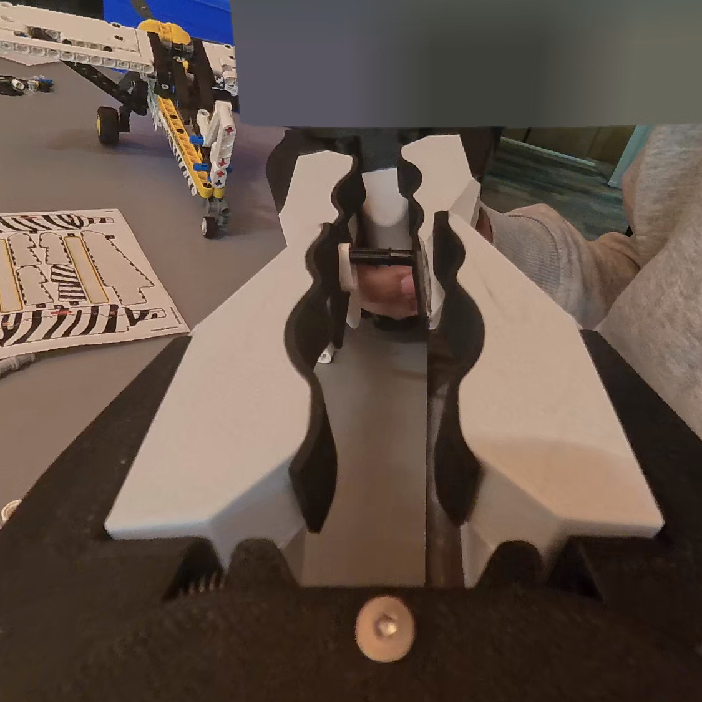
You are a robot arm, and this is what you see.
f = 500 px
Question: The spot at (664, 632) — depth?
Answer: 5.5cm

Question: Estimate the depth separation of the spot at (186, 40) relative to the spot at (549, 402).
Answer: 32.1cm

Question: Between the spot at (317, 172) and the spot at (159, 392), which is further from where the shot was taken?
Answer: the spot at (317, 172)

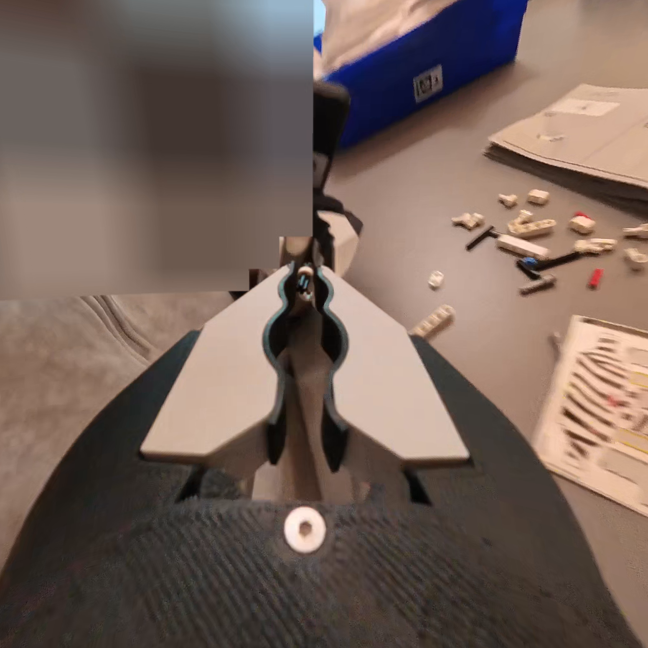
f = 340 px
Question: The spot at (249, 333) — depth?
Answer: 9.3cm

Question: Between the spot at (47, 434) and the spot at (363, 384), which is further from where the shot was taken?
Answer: the spot at (47, 434)

